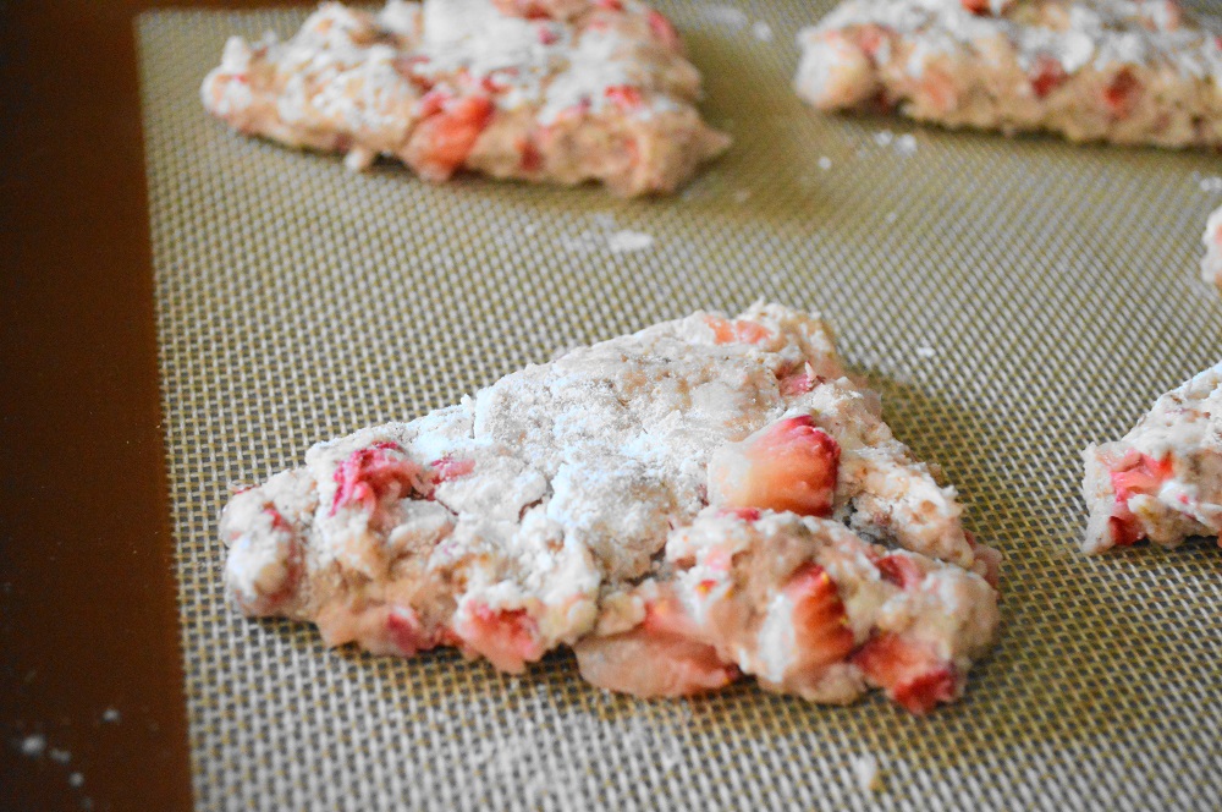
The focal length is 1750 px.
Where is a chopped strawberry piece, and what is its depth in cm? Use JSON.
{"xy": [651, 664], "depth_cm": 22.8}
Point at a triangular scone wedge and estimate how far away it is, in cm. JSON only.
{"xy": [637, 525], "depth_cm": 23.4}
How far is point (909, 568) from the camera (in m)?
0.231
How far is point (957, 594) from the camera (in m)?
0.230
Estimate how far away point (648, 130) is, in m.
0.308
